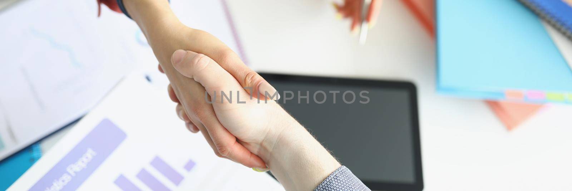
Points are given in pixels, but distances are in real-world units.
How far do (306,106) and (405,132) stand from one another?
0.69 ft

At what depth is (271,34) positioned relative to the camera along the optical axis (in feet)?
2.69

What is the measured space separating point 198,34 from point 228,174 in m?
0.23

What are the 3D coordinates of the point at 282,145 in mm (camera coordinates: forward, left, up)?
(557, 6, -75)

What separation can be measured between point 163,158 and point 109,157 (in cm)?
8

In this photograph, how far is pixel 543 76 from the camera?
2.28ft

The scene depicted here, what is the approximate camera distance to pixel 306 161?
1.73 ft

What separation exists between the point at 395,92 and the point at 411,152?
0.13 metres

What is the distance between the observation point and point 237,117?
52 centimetres

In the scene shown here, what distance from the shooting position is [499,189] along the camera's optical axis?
728 mm

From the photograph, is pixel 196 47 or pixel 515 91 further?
pixel 515 91

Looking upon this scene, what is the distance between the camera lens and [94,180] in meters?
0.55

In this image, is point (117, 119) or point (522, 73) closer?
point (117, 119)

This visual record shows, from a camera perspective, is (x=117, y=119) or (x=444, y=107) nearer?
(x=117, y=119)

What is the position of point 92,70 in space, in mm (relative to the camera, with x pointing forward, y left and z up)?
(753, 396, 51)

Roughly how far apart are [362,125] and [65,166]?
52cm

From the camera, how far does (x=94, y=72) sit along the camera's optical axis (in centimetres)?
75

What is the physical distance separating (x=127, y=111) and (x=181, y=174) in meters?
0.13

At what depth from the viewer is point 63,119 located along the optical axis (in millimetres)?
709

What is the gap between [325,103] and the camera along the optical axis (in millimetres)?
763

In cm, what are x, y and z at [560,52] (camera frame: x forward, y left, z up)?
(72, -53, 8)
